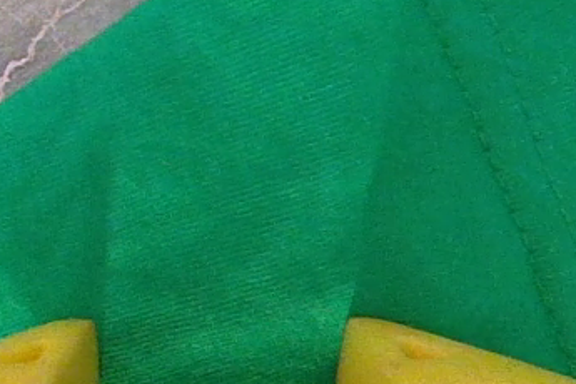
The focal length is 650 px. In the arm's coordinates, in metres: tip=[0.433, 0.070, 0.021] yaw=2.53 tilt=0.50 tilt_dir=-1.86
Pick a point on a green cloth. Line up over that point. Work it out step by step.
Green cloth: pixel (399, 112)
Spot straight below the gripper: (221, 348)
Error right in the image ≈ 0.025 m
Error up in the image ≈ 0.034 m
Image right, in the arm's axes = (cos(yaw), sin(yaw)) = (cos(2.53), sin(2.53)) = (-0.819, 0.574)
Image up, in the arm's axes = (-sin(yaw), cos(yaw)) = (-0.574, -0.819)
Move = error right × image right + error up × image up = 0.025 × (-0.819, 0.574) + 0.034 × (-0.574, -0.819) = (-0.040, -0.013) m
Target = tip + move = (0.433, 0.070) + (-0.040, -0.013) = (0.393, 0.057) m
Distance to move = √((-0.040)² + (-0.013)²) = 0.042 m
Lined up before the move (within 0.02 m)? 0.042 ≥ 0.02, so no
